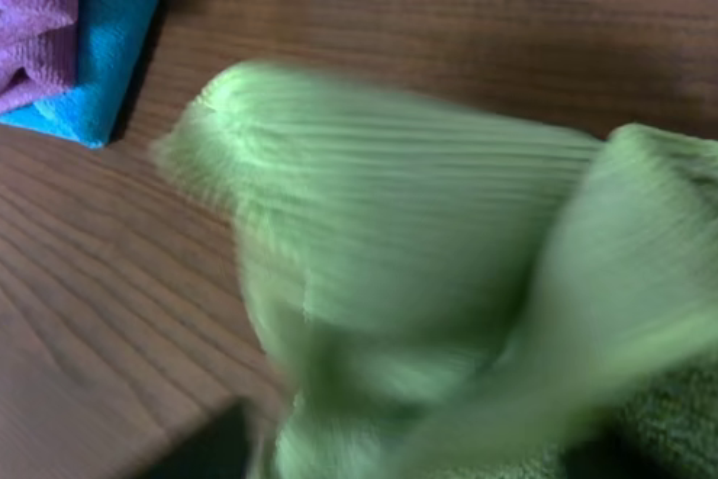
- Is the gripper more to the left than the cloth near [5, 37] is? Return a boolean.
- false
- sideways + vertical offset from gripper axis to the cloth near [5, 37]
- Left 150 millimeters / up 74 millimeters.
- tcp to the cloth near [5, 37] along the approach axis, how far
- Roughly 123 millimeters.
